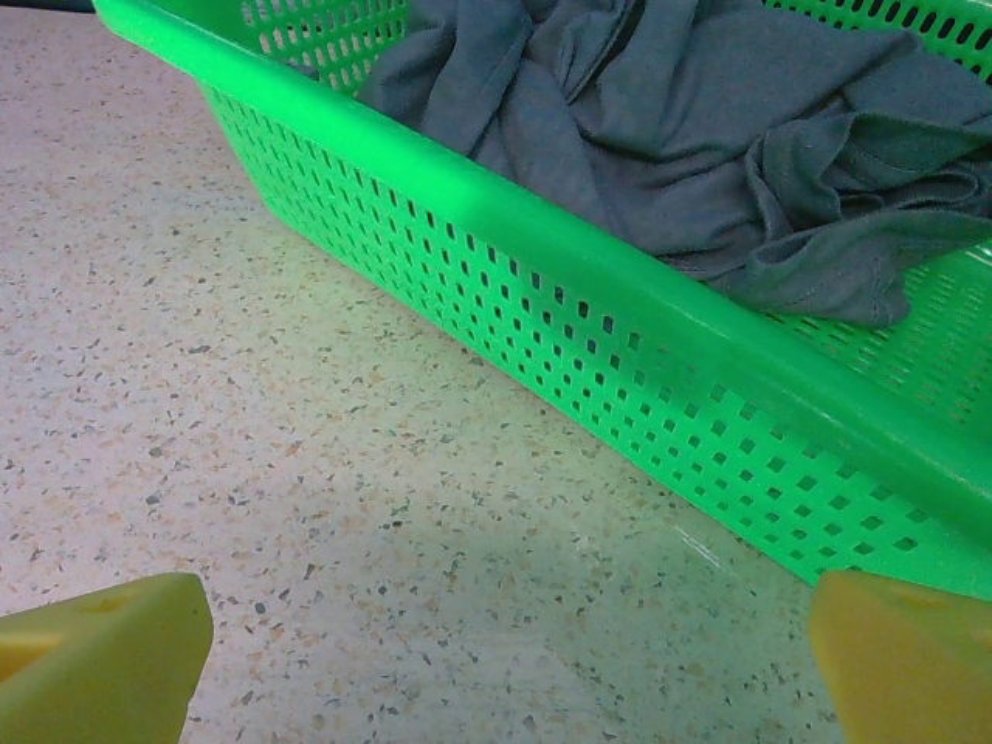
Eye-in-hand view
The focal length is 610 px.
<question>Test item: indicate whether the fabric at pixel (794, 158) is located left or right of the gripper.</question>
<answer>right</answer>
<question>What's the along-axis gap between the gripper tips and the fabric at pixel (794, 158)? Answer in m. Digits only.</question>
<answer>0.165</answer>
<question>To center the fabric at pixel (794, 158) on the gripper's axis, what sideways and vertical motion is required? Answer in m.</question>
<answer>right by 0.106, then up by 0.047</answer>
